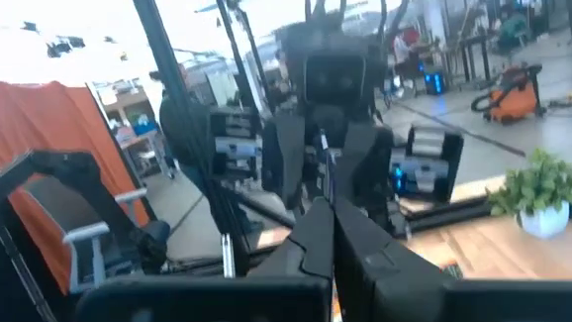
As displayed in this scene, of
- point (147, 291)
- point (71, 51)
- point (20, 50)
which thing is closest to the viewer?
point (147, 291)

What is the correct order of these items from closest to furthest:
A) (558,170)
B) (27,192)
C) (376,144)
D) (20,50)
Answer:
(376,144), (558,170), (27,192), (20,50)

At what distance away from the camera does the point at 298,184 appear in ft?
0.594

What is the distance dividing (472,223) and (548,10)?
4.752 m

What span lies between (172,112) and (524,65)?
453.6 cm

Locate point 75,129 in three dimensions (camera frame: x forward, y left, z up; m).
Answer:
(2.205, 1.435, 0.216)

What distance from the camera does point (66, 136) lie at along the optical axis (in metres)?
2.177

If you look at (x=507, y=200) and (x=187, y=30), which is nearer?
(x=507, y=200)

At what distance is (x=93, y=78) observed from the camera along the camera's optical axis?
388.4cm

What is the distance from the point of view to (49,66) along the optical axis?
3.438 metres

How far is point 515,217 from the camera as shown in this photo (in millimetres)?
696

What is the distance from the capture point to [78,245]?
1.518 m

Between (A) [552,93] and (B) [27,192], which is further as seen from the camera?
(A) [552,93]

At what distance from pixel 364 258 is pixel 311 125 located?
17.3 cm

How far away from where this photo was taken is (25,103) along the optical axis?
2059mm

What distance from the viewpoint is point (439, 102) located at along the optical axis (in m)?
4.137

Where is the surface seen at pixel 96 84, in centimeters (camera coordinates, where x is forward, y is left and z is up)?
(393.9, 230.7, 92.8)

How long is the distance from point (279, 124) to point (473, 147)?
11.698 feet

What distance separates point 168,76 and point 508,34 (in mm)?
4833

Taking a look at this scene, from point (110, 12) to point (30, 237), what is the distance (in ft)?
9.056

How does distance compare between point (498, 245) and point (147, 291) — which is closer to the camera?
point (147, 291)

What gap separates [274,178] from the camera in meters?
0.234

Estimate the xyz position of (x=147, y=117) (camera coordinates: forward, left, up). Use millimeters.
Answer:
(4421, 1889, 596)
